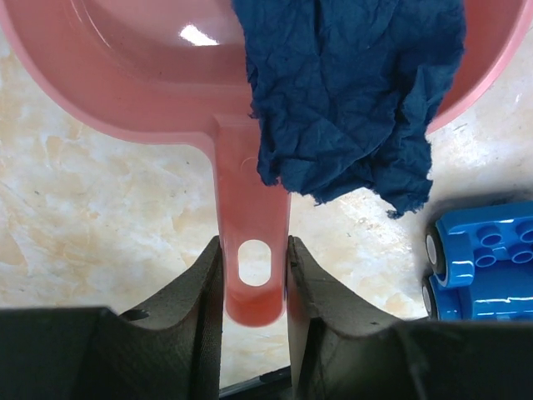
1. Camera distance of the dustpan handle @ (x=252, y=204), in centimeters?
approx. 12.2 cm
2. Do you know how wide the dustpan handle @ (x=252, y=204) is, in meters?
approx. 0.024 m
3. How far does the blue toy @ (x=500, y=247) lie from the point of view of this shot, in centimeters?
approx. 16.7 cm
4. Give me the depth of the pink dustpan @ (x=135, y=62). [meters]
approx. 0.128 m
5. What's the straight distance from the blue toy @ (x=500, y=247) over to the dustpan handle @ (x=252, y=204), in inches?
approx. 5.0 in
